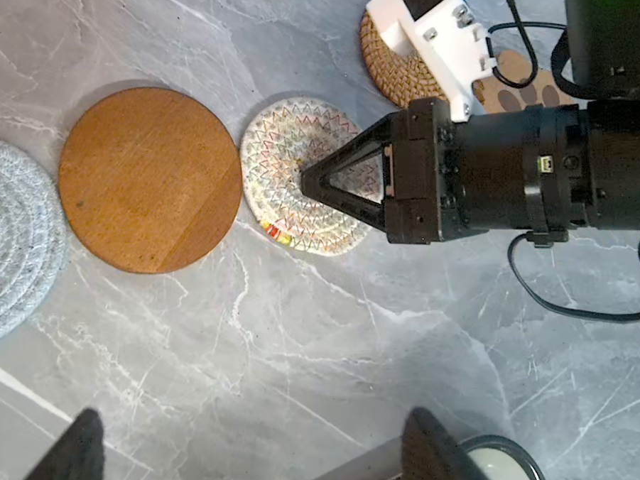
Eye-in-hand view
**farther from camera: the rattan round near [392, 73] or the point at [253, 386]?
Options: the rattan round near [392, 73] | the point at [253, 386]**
the rattan round near [392, 73]

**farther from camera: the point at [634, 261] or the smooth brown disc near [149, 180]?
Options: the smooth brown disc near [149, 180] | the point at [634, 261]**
the point at [634, 261]

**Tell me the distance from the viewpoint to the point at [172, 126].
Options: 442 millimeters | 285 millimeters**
285 millimeters

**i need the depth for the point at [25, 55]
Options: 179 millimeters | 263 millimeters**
263 millimeters

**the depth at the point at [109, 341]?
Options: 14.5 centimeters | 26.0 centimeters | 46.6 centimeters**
26.0 centimeters

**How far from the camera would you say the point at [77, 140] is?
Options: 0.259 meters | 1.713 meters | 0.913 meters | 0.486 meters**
0.259 meters

